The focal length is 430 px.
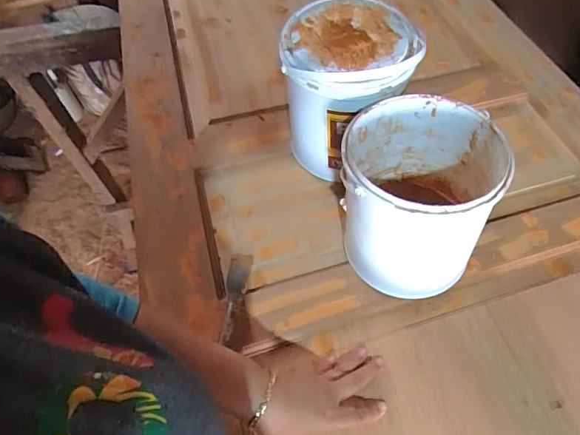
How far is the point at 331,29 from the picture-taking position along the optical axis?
0.538 meters

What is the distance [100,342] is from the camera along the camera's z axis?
0.837 feet

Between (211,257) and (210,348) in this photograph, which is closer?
(210,348)

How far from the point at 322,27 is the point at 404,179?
0.237 m

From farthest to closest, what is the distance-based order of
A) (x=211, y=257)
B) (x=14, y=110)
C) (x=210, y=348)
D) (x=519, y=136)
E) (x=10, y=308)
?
(x=14, y=110), (x=519, y=136), (x=211, y=257), (x=210, y=348), (x=10, y=308)

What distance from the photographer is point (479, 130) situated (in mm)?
490

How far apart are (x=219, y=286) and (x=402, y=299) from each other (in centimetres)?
24.4

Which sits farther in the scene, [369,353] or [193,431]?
[369,353]

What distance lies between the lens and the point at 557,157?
2.178 ft

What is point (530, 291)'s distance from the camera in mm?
549

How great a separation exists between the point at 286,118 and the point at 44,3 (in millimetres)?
1472

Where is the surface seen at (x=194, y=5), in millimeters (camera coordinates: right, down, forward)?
(-205, -468, 950)

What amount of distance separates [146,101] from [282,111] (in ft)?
0.823

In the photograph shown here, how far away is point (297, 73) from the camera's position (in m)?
0.512

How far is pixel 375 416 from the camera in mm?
474

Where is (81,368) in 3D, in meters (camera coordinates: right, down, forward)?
(-0.102, 0.075, 0.230)

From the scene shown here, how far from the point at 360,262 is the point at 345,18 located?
321 millimetres

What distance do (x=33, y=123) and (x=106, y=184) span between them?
74.7cm

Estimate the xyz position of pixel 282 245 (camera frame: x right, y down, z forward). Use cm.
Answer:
(-0.9, 3.9, 61.6)

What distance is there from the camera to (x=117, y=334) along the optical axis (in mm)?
268

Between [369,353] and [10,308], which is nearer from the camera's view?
[10,308]

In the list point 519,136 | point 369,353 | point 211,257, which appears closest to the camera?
point 369,353

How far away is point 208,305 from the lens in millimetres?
566
